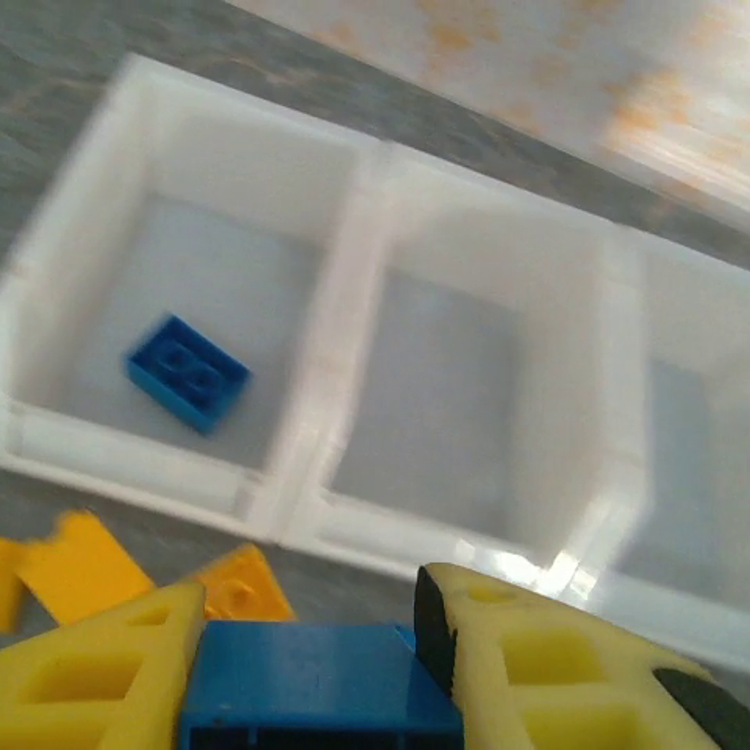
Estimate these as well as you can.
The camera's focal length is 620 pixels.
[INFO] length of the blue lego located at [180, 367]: 4.9 centimeters
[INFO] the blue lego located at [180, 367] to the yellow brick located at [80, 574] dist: 9.5 centimeters
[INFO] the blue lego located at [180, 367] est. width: 3.5 centimeters
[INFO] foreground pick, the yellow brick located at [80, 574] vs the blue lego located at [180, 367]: the yellow brick
